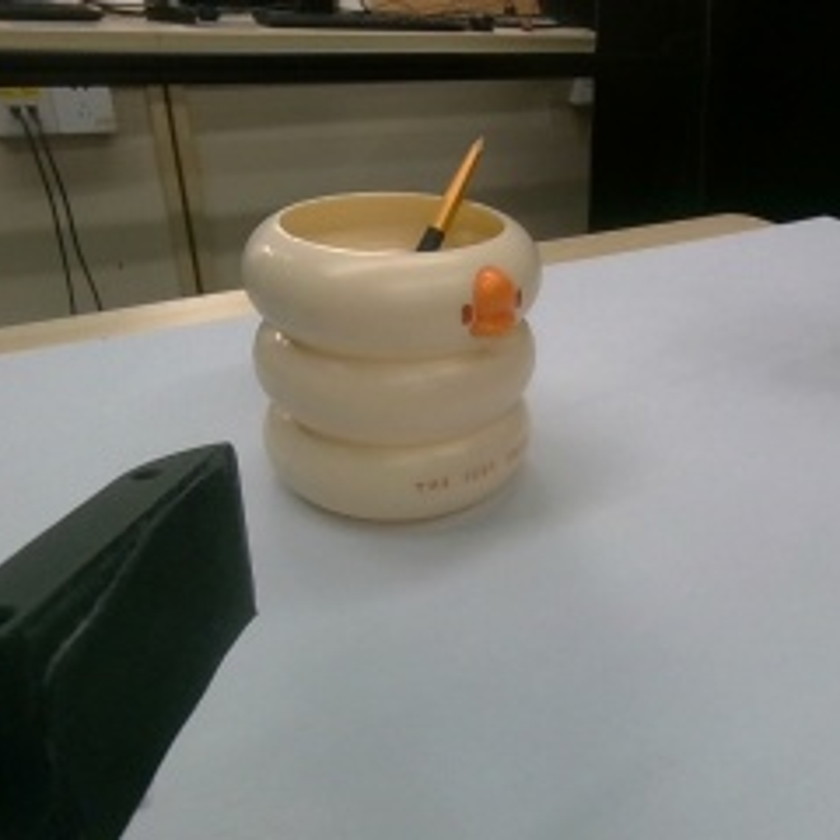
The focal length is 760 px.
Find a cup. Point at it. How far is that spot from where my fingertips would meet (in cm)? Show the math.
Where the fingertips would meet: at (597, 469), depth: about 11.4 cm
Cup: at (393, 351), depth: about 23.7 cm
Forward = object depth - fingertip depth = 23.7 - 11.4 = 12.3 cm
Right of the fingertips: about -5.3 cm
Down from the fingertips: about -2.9 cm
Distance = sqrt(forward^2 + right^2 + down^2) = sqrt(12.3^2 + (-5.3)^2 + (-2.9)^2) = 13.7 cm
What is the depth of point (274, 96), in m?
1.414
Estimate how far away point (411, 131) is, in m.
1.598
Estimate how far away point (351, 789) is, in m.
0.187
